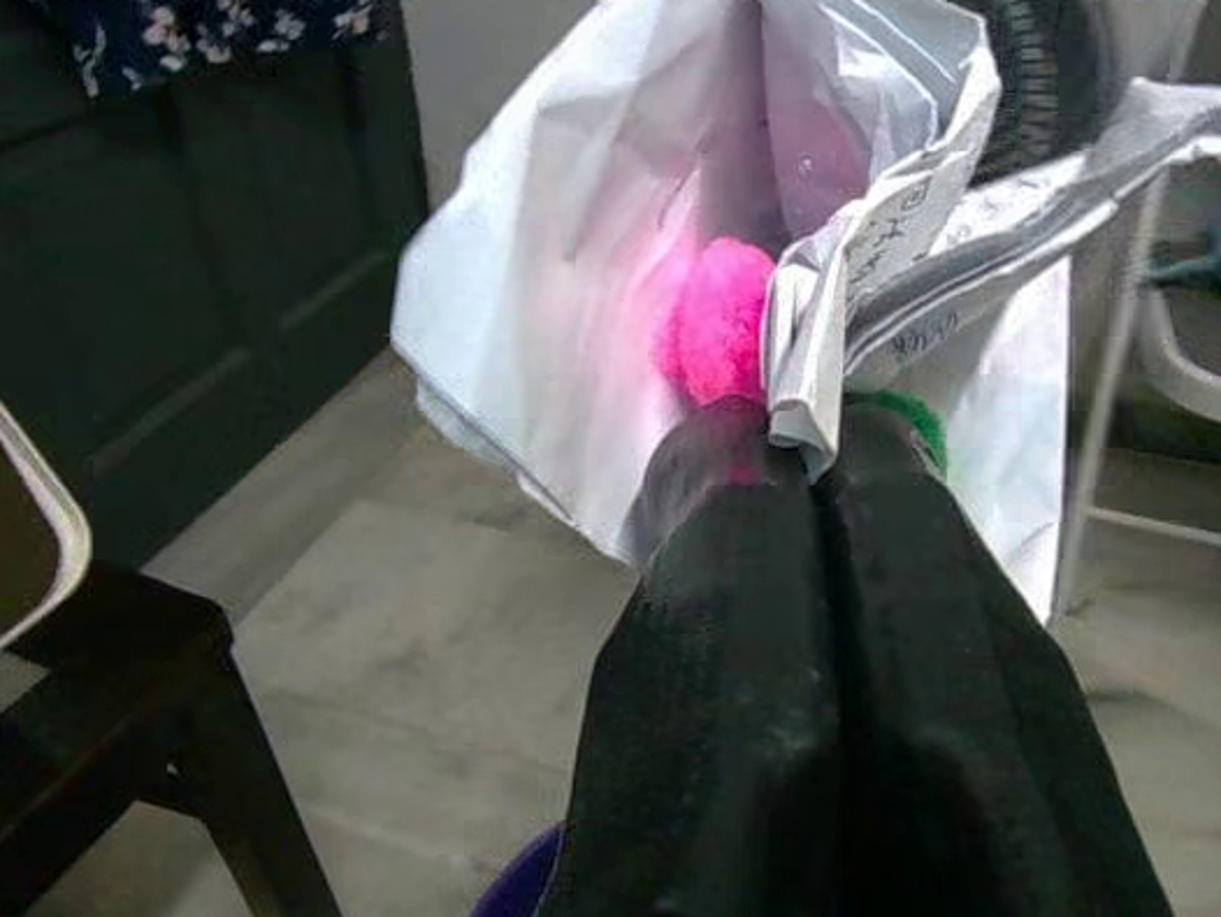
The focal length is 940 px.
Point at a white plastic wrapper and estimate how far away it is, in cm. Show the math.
Location: (762, 91)
Opposite edges: (497, 116), (1063, 384)
Apparent span = sqrt((1063 - 497)^2 + (384 - 116)^2) = 626 px
Actual span: about 8.0 cm
Distance = focal length * actual span / apparent span = 940 * 8.0 / 626 = 12.0 cm
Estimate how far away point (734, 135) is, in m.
0.129
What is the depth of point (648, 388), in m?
0.113
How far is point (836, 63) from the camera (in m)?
0.117
